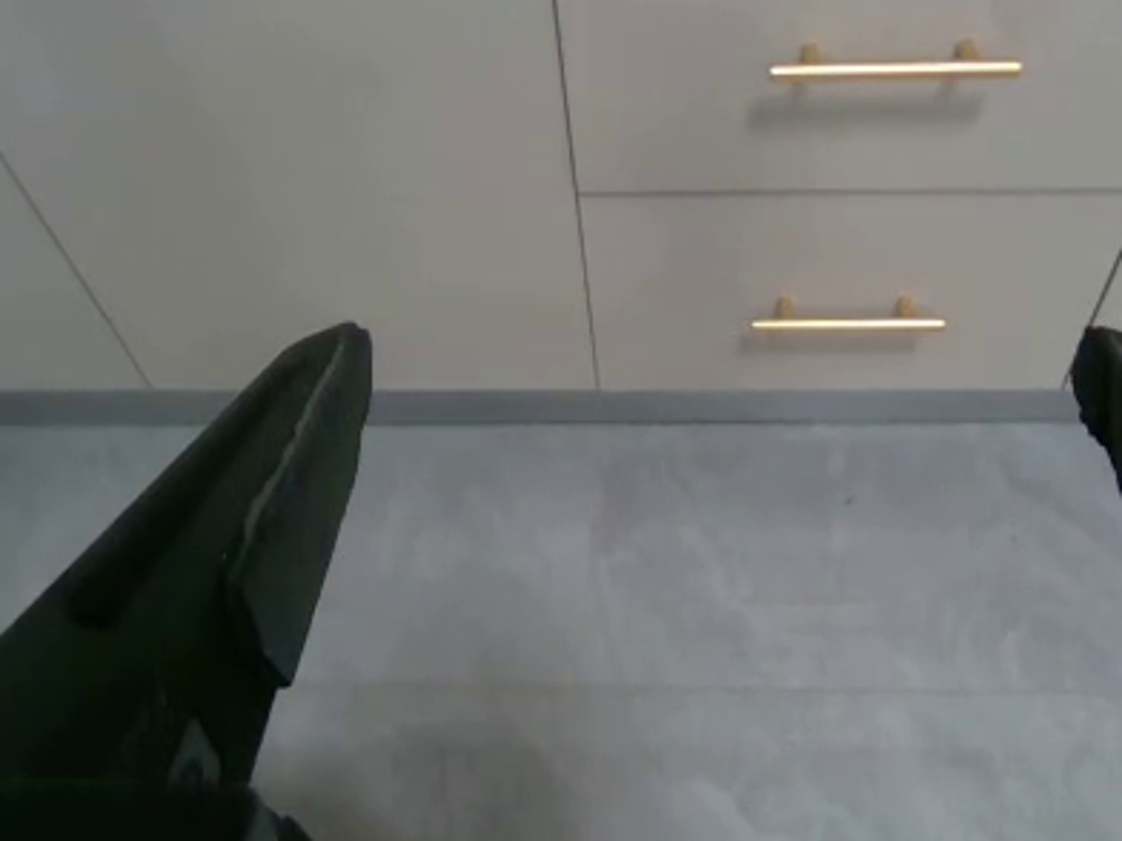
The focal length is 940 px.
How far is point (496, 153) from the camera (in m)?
0.654
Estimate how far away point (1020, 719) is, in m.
0.716
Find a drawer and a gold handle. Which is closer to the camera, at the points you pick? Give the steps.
Drawer: at (997, 258), depth ≈ 73.2 cm
Gold handle: at (966, 64), depth ≈ 58.4 cm
Compare the depths: 58.4 < 73.2
Closer to the camera: gold handle
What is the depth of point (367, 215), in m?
0.697
